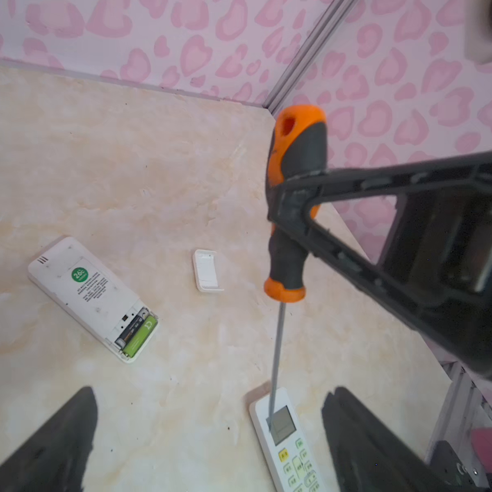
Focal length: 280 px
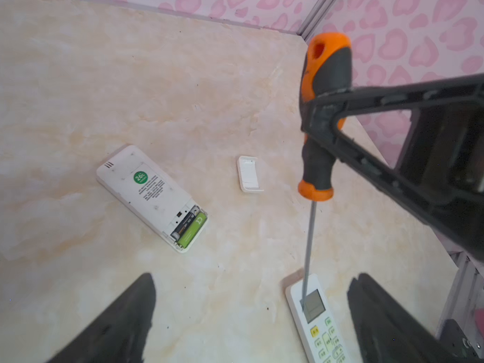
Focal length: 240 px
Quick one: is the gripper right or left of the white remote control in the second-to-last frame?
right
